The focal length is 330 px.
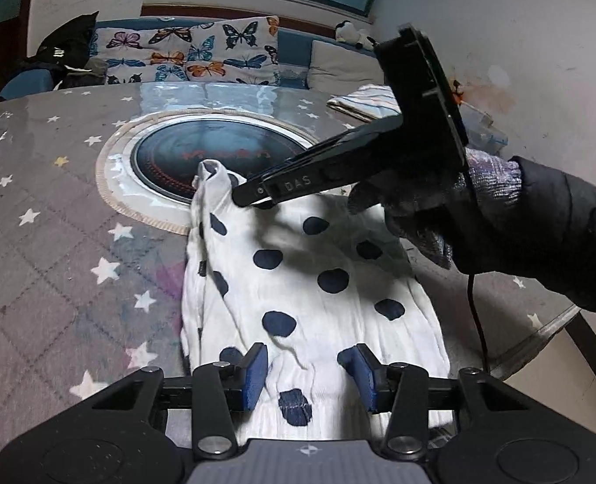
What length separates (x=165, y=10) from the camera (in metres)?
1.731

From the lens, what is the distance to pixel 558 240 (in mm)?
178

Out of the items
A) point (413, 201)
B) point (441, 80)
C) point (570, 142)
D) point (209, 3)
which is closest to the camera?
point (441, 80)

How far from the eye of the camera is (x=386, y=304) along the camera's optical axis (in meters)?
0.205

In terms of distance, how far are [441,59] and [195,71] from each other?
1.724m

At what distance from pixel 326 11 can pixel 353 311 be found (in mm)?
3056

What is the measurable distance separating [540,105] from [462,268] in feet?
6.337

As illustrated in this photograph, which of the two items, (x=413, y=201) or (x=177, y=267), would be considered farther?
(x=177, y=267)

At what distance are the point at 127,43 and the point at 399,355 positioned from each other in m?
2.033

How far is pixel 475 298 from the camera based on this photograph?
298mm

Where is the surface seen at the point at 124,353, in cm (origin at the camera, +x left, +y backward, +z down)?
(10.8, -17.3, 6.6)

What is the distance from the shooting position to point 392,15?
7.639ft

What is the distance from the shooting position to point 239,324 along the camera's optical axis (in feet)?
0.582

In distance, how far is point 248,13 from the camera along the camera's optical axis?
79.57 inches

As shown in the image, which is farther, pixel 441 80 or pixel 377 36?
pixel 377 36

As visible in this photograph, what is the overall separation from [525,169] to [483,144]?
181.4 centimetres

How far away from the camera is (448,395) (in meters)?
0.088

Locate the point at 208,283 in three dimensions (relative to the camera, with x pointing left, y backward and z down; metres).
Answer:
(0.056, -0.199, 0.026)

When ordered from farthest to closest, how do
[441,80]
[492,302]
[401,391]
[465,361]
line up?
1. [492,302]
2. [465,361]
3. [441,80]
4. [401,391]

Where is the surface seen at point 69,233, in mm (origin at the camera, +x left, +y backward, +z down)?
(196, -231, -12)

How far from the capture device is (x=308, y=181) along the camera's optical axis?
0.204 meters

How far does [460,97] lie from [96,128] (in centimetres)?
225.2

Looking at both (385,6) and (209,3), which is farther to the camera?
(385,6)
